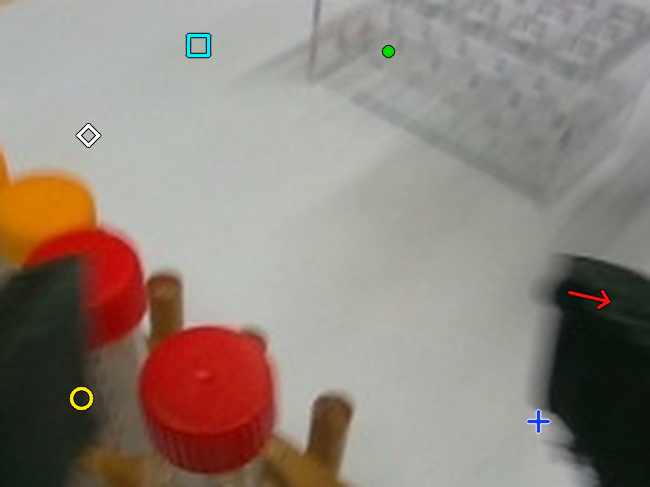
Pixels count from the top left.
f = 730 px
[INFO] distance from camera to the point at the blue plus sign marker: 10.5 inches
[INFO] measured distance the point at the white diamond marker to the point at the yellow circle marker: 12.2 inches
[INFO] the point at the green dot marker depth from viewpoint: 15.1 inches
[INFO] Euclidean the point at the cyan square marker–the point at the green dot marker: 5.0 inches
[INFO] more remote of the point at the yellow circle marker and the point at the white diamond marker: The point at the white diamond marker
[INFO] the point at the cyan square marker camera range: 17.5 inches
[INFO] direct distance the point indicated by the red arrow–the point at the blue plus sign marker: 7.7 inches
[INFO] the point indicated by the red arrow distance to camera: 3.4 inches
